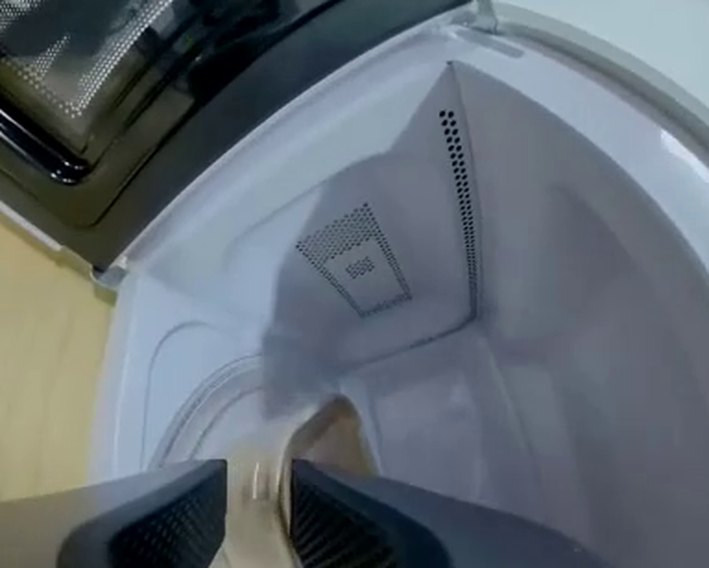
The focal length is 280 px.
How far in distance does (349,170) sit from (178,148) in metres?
0.077

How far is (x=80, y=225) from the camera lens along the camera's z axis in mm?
106

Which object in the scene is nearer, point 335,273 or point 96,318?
point 96,318

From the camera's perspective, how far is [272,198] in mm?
127

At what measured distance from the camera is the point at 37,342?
84 mm

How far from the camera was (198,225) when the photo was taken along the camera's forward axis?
0.124 m

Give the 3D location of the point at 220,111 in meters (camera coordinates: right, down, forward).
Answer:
(-0.048, -0.072, 0.096)

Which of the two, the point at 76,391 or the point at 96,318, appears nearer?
the point at 76,391

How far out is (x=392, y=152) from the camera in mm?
125

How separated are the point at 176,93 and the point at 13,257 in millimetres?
135

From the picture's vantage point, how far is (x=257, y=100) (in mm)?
96

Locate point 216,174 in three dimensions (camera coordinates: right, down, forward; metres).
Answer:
(-0.057, -0.051, 0.111)

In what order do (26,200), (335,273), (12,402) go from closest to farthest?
(12,402)
(26,200)
(335,273)

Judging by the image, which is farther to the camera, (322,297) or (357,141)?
(322,297)

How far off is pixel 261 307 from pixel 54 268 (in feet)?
0.485

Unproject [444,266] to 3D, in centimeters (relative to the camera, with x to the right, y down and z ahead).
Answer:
(7.2, -1.5, 23.6)

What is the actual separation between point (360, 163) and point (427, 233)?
0.089 metres

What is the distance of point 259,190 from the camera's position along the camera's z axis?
0.393 feet

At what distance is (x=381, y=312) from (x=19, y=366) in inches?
11.47

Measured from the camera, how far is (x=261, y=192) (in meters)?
0.121

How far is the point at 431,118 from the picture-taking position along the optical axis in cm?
11.4

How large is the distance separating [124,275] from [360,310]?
8.29 inches

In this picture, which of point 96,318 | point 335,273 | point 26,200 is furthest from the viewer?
point 335,273
